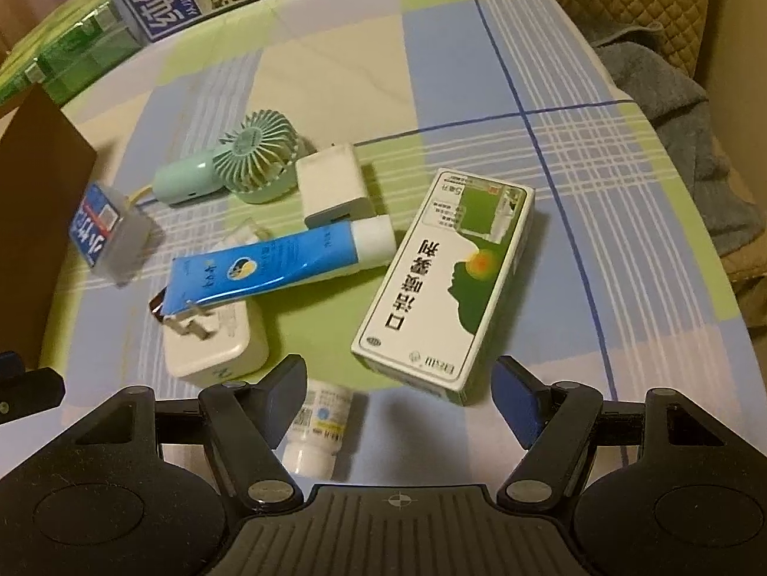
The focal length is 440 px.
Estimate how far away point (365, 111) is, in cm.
32.9
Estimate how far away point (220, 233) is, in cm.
30.1
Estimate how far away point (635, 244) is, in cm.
23.4
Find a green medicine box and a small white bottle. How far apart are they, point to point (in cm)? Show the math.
Green medicine box: pixel (448, 280), depth ~ 21.3 cm
Small white bottle: pixel (317, 426), depth ~ 19.4 cm
Offset in the image plane ~ 9.2 cm
Depth offset = 21.3 - 19.4 = 1.9 cm
Total distance = sqrt(offset in the image plane**2 + depth offset**2) = sqrt(9.2**2 + 1.9**2) = 9.4 cm
